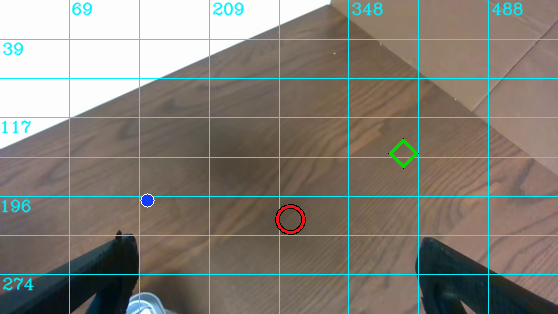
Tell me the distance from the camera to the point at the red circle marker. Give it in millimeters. In this image, the depth of the point at the red circle marker is roughly 423 mm.
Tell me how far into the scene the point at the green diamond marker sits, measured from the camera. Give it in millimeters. The distance from the camera to the point at the green diamond marker is 485 mm.
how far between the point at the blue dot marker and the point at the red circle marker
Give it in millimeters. The distance of the point at the blue dot marker from the point at the red circle marker is about 222 mm.
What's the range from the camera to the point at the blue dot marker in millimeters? The photo places the point at the blue dot marker at a depth of 435 mm.
